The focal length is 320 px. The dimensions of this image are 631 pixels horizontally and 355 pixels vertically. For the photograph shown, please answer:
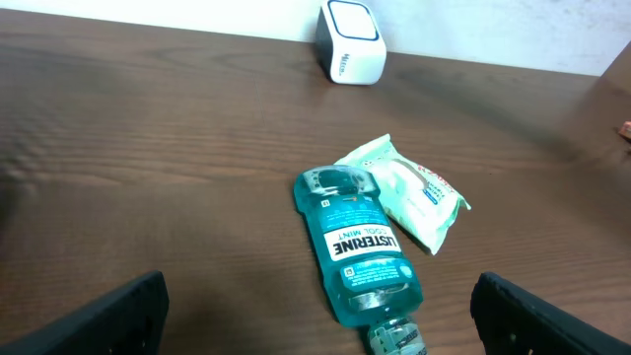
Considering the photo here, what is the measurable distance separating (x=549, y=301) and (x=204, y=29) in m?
0.587

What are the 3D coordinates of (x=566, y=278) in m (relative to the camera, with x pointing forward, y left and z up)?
(0.304, -0.239, -0.096)

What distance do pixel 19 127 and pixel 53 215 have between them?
121 mm

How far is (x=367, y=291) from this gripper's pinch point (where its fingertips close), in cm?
12.5

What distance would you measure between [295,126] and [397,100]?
0.196 metres

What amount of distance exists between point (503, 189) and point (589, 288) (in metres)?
0.128

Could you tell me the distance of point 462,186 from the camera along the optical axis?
37.3 cm

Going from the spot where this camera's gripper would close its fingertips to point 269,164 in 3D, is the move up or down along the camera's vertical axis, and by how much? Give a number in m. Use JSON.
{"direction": "up", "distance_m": 0.048}

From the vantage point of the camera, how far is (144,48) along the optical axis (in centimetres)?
44.7

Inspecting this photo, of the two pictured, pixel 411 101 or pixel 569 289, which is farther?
pixel 411 101

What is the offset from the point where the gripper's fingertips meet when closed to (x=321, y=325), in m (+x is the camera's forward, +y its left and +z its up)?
(0.128, -0.004, -0.070)

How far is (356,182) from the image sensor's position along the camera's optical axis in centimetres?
28.1

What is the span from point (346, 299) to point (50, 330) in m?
0.169

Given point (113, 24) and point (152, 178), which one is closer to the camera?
point (152, 178)

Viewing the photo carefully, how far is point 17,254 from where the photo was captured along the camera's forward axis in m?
0.213

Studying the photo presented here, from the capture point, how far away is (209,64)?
0.451 meters

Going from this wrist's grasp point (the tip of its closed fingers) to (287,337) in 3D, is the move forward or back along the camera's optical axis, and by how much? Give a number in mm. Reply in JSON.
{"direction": "forward", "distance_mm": 117}

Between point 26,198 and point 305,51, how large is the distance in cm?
43.7

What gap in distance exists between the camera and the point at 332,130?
39.8 cm

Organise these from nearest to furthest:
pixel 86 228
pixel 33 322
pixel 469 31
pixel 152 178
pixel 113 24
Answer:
pixel 33 322 < pixel 86 228 < pixel 152 178 < pixel 113 24 < pixel 469 31

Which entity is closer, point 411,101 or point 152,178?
point 152,178

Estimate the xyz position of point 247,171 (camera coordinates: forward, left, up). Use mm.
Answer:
(317, 69, 7)

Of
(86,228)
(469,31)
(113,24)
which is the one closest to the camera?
(86,228)

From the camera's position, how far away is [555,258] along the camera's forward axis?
31.9cm

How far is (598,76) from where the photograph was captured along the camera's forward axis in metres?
0.847

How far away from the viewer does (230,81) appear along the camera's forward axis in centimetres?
43.1

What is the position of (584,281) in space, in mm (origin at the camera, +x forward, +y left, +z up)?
(305, -257, -100)
